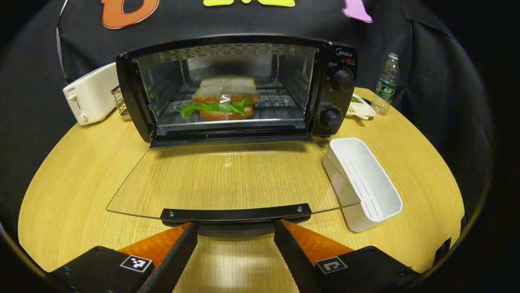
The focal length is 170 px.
(1) how far is it the white toaster at x=96, y=105 to the sandwich at x=227, y=96
I need it in cm.
Solution: 38.9cm.
(2) Do you know how wide the sandwich is in cm?
Solution: 10.2cm.
